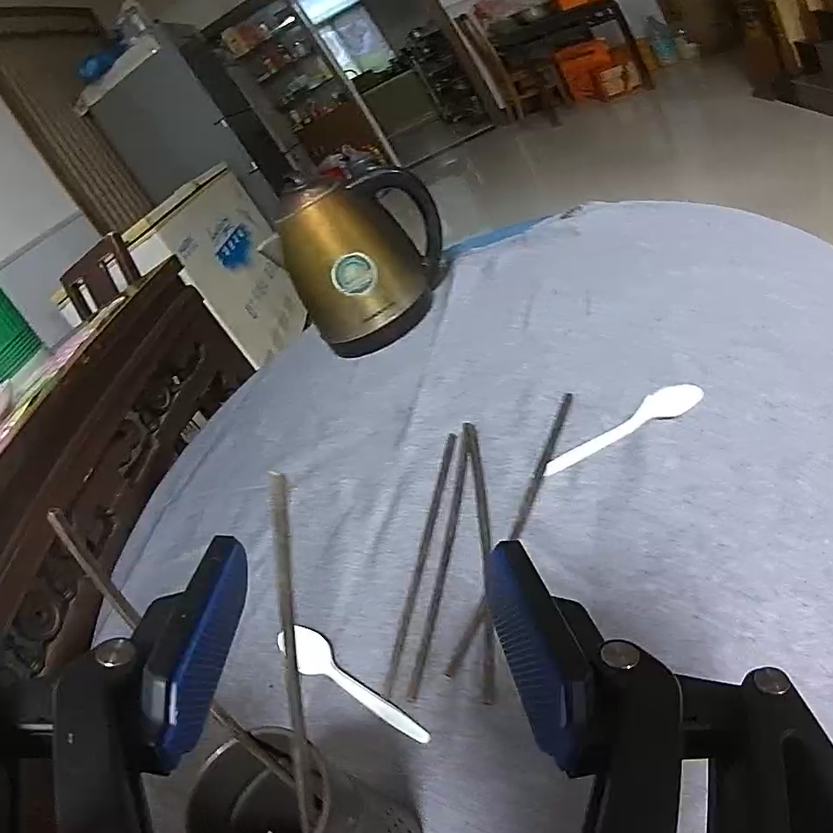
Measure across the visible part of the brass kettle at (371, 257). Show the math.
True size ≈ 21.1 cm
Endpoints: (317, 183), (418, 321)
Size in pixels = √((418 - 317)² + (321 - 183)²) = 171 px
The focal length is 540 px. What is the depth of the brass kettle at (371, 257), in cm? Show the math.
Distance = focal length × true size / size in pixels = 540 × 21.1 / 171 = 66.6 cm
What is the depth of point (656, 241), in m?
0.53
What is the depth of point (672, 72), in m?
3.09
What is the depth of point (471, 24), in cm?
341.7
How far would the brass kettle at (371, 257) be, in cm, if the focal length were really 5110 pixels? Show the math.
Distance = focal length × true size / size in pixels = 5110 × 21.1 / 171 = 630.5 cm
